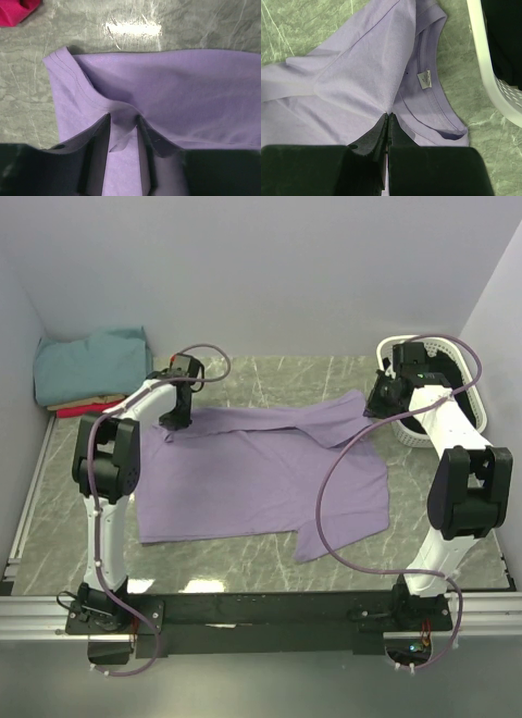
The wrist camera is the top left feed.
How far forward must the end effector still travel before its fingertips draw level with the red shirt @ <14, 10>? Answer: It's 2.4 inches.
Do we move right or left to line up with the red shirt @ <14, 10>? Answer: For the red shirt @ <14, 10>, it's left.
